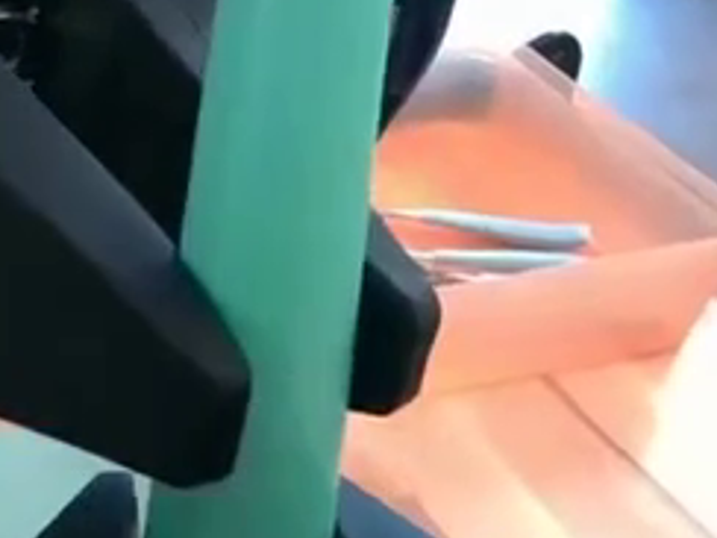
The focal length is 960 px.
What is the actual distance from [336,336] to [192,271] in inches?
0.52

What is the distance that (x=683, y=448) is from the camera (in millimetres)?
434

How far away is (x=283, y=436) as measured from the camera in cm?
8.0

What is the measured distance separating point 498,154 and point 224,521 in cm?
56.4

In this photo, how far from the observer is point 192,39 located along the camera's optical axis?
100mm

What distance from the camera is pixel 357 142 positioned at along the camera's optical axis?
0.08m

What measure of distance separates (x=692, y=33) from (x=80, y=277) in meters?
3.25

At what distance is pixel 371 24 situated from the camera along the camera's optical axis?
0.08 meters

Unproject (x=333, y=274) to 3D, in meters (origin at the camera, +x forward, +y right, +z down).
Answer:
(0.079, -0.002, 0.001)

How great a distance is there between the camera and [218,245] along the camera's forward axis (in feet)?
0.26

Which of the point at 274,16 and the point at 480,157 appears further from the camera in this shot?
the point at 480,157

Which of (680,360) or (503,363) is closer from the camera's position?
(503,363)

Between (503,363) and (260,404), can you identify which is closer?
(260,404)

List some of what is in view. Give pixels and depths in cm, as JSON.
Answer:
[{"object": "teal-handled utensil", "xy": [277, 221], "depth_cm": 7.7}]

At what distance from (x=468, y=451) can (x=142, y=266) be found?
1.188 feet

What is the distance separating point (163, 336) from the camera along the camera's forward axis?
6.8cm

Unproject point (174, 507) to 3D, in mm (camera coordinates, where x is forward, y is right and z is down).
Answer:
(81, -16, 21)

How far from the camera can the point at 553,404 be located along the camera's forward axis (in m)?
0.45
